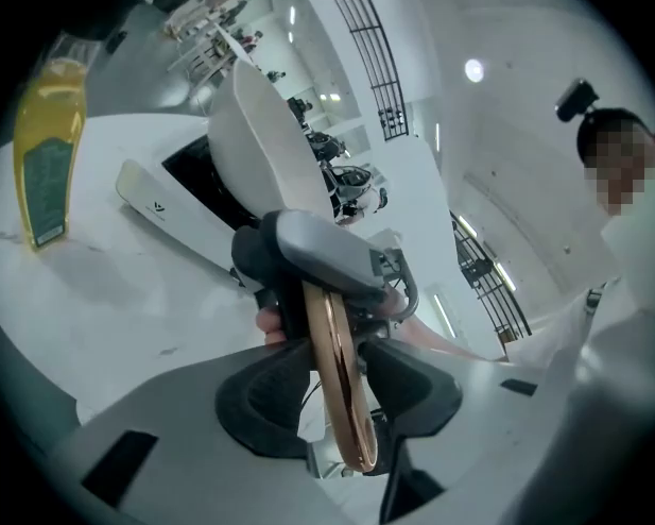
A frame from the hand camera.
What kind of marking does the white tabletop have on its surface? The white tabletop has faint grey streaks, like marble veining.
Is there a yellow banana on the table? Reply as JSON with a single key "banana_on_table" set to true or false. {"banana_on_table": false}
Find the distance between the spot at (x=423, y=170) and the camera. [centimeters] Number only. 267
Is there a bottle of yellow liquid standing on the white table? Yes, a bottle of yellow liquid is standing on the table.
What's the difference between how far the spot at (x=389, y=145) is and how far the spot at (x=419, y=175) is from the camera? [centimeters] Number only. 88
